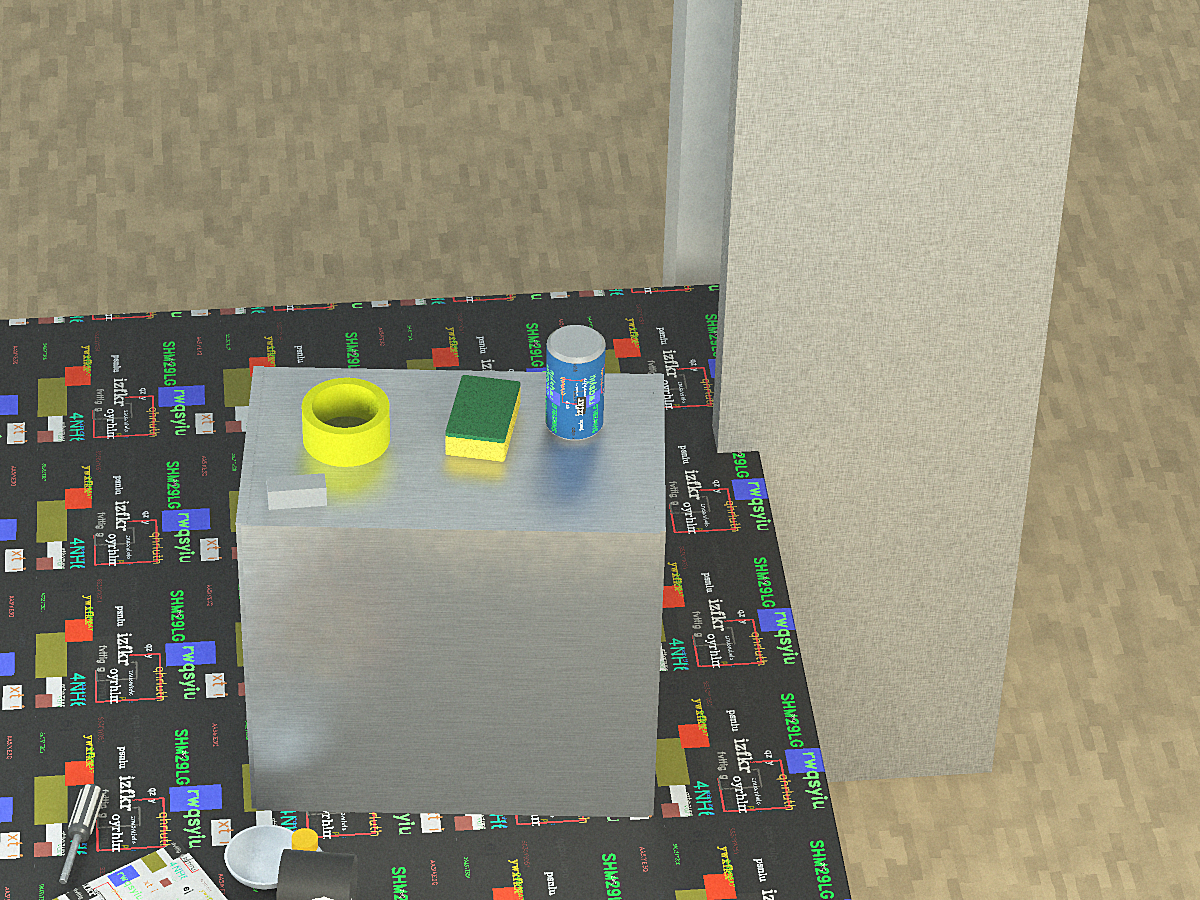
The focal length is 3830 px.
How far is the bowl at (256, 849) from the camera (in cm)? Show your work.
Actual size ≈ 7.6 cm
Edge pixels: (244, 884), (266, 825)
Size in pixels = √((266 − 244)² + (884 − 825)²) = 63 px
Distance from the camera = focal length × actual size / size in pixels = 3830 × 7.6 / 63 = 462.0 cm
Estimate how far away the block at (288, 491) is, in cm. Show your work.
Actual size ≈ 6.4 cm
Edge pixels: (267, 493), (325, 489)
Size in pixels = √((325 − 267)² + (493 − 489)²) = 58 px
Distance from the camera = focal length × actual size / size in pixels = 3830 × 6.4 / 58 = 422.6 cm
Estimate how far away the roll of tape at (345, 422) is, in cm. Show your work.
Actual size ≈ 9.7 cm
Edge pixels: (302, 422), (389, 422)
Size in pixels = 389 − 302 = 87 px
Distance from the camera = focal length × actual size / size in pixels = 3830 × 9.7 / 87 = 427.0 cm
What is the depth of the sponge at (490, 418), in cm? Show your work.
Actual size ≈ 7.3 cm
Edge pixels: (450, 414), (514, 421)
Size in pixels = √((514 − 450)² + (421 − 414)²) = 64 px
Distance from the camera = focal length × actual size / size in pixels = 3830 × 7.3 / 64 = 436.9 cm
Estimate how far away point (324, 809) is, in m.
4.52
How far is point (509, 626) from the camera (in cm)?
432.4
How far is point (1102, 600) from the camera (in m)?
5.76
